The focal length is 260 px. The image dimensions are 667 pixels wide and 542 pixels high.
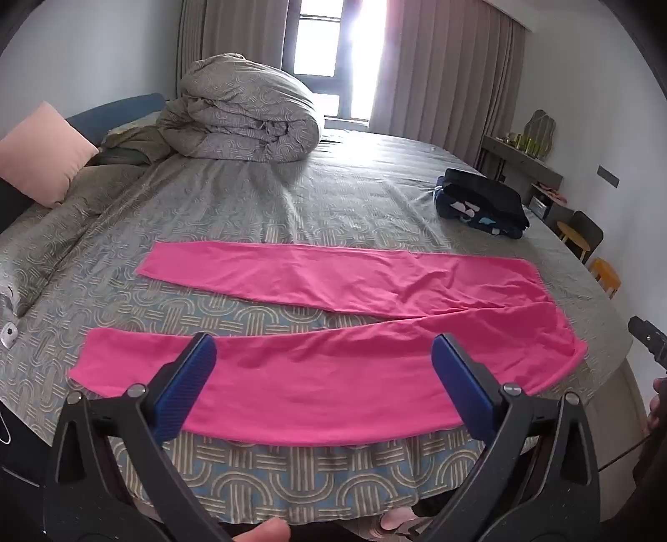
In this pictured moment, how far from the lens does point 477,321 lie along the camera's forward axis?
0.325 m

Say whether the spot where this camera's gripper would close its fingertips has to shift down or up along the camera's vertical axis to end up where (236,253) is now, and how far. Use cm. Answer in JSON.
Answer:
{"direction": "up", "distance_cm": 5.5}

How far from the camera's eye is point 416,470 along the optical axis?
0.606 feet

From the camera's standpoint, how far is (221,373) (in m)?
0.263

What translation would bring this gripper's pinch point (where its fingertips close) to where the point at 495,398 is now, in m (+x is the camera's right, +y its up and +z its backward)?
(0.058, -0.010, 0.067)

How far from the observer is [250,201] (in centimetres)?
60.1

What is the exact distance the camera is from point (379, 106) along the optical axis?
2.017 meters

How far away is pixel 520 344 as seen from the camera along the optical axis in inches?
12.07

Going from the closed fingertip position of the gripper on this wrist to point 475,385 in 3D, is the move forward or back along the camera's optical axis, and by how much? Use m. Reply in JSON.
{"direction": "back", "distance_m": 0.056}

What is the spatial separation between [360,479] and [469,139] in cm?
298.0

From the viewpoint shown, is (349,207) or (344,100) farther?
(344,100)

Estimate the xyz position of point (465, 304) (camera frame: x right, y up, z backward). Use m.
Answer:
(0.235, -0.065, -0.374)

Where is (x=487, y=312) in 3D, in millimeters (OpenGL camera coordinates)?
(251, -73, -332)

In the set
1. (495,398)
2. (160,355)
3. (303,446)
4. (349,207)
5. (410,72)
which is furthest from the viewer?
(410,72)

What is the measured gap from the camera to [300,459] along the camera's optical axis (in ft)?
0.643

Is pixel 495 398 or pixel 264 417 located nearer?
pixel 495 398

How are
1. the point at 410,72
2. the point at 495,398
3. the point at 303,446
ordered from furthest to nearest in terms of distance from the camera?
the point at 410,72
the point at 303,446
the point at 495,398

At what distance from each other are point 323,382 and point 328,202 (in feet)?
1.510

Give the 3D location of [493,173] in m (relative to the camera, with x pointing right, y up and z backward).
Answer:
(2.008, 1.076, -2.411)

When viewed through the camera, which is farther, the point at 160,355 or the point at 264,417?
the point at 160,355

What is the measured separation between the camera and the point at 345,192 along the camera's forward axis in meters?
0.689

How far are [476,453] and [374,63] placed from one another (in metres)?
2.736

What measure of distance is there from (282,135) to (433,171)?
2.083 ft

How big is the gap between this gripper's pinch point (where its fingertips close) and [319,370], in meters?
0.173

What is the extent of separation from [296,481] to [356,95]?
2.702 meters

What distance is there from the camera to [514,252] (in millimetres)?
531

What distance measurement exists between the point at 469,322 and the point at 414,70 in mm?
2434
